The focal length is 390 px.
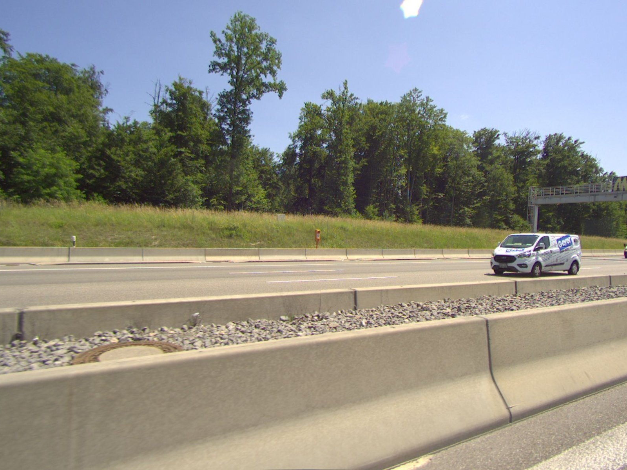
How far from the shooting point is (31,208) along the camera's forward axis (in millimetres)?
25846

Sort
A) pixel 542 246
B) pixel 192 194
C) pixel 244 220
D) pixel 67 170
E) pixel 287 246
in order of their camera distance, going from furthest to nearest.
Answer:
1. pixel 192 194
2. pixel 67 170
3. pixel 244 220
4. pixel 287 246
5. pixel 542 246

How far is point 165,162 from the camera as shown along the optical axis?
4371 cm

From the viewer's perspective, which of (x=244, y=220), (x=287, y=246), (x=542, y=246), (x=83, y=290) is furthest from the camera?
(x=244, y=220)

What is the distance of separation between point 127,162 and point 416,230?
3084 centimetres

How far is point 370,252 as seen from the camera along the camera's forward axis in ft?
98.5

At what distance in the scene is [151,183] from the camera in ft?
140

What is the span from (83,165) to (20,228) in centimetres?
1822

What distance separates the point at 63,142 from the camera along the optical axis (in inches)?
1561

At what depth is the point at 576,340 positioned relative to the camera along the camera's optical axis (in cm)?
419

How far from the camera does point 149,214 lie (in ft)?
94.2

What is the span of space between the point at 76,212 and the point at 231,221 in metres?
10.6

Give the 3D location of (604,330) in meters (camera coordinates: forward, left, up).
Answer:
(4.50, -3.38, -1.07)

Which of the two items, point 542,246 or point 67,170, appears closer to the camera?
point 542,246

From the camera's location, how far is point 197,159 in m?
58.1

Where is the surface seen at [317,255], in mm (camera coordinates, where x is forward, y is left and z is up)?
(27286, -298, -1415)

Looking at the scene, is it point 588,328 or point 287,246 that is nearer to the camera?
point 588,328

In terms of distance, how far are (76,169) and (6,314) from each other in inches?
1576

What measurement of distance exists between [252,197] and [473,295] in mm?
59185

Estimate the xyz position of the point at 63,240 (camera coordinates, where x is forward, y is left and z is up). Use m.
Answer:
(23.07, 14.99, -0.33)

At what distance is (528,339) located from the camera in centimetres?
370

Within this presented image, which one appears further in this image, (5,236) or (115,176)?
(115,176)

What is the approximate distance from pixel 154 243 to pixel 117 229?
2805 mm
